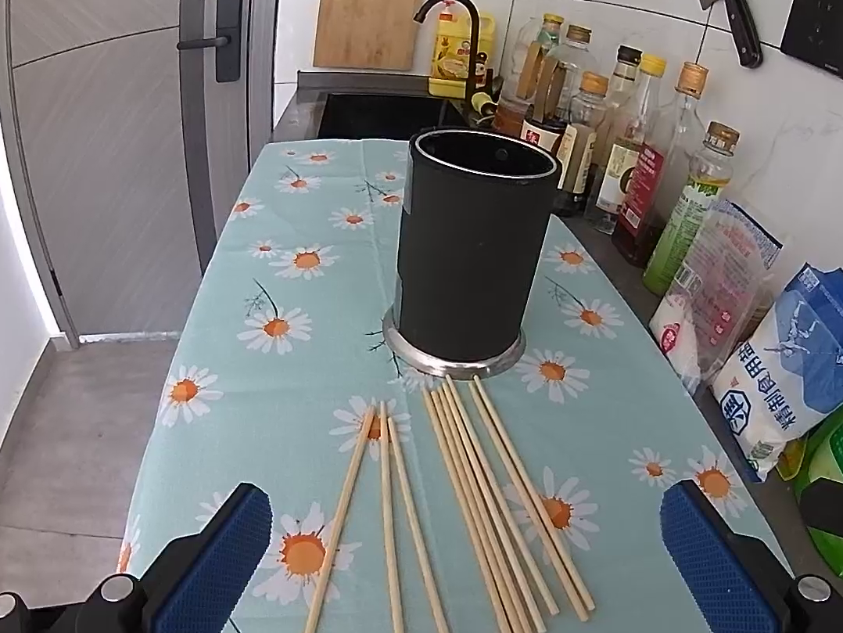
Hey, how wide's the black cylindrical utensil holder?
3.9 inches
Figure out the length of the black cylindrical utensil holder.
7.7 inches
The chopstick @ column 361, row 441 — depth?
12.3 inches
